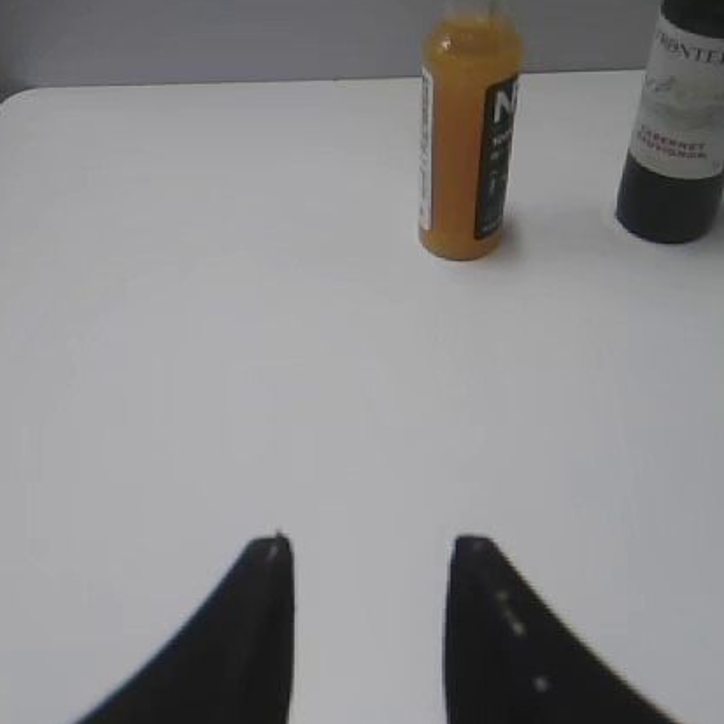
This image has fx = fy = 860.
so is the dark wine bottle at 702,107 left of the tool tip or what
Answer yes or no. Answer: No.
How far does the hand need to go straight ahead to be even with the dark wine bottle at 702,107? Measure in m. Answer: 0.366 metres.
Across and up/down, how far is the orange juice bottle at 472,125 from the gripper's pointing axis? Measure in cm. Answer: 5.8 centimetres to the right, then 3.7 centimetres up.
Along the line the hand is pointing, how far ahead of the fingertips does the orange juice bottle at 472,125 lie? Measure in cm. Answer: 36.3 centimetres.
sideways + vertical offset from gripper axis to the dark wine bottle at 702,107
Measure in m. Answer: 0.176 metres to the right, then 0.045 metres up.
